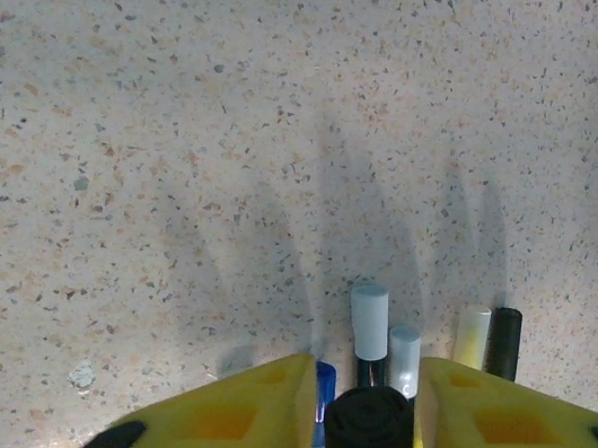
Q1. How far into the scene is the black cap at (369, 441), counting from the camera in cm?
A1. 8.0

